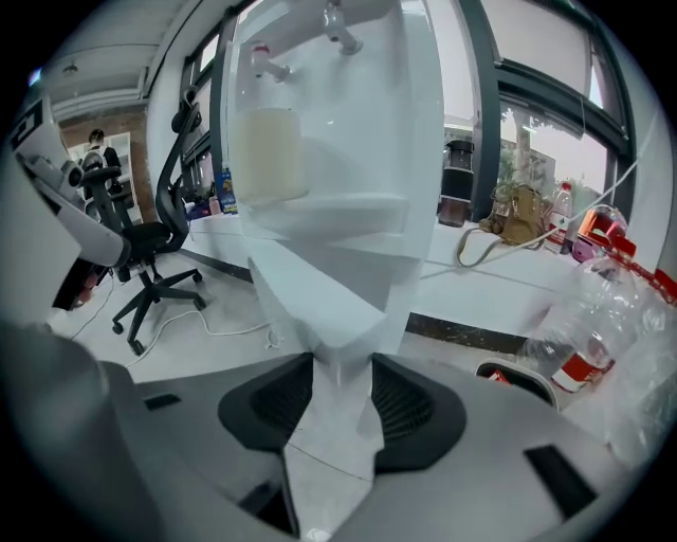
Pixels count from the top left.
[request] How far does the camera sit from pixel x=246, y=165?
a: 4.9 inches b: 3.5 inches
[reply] a
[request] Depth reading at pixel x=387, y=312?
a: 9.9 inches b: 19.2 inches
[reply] a
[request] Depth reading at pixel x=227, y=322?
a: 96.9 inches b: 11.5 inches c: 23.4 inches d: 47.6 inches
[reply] c
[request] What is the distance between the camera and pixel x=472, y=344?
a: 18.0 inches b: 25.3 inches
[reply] a
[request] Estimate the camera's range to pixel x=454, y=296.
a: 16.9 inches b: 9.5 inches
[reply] a
